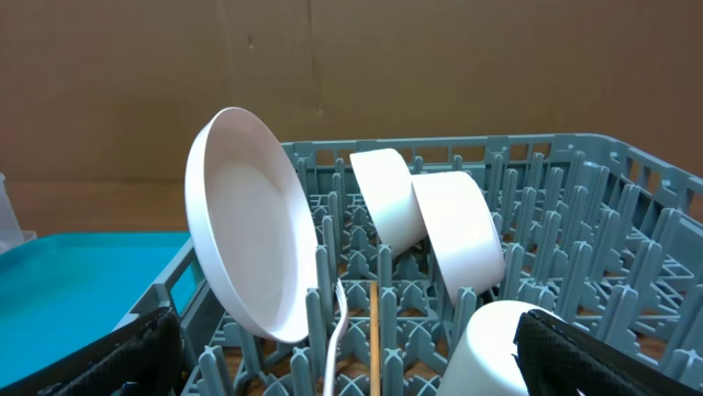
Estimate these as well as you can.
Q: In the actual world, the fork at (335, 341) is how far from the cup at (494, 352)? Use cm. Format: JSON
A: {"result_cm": 13.3}
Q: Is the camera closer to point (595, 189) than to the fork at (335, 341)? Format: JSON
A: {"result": false}
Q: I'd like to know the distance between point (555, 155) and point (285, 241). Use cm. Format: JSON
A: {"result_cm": 40.9}
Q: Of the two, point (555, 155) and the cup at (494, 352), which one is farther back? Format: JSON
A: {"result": "point (555, 155)"}
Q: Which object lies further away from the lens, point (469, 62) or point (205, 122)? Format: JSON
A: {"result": "point (205, 122)"}
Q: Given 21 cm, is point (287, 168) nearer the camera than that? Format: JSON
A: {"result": false}
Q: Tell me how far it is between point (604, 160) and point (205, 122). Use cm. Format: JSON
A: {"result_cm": 62.9}
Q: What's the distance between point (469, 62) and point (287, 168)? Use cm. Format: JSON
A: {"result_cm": 34.1}
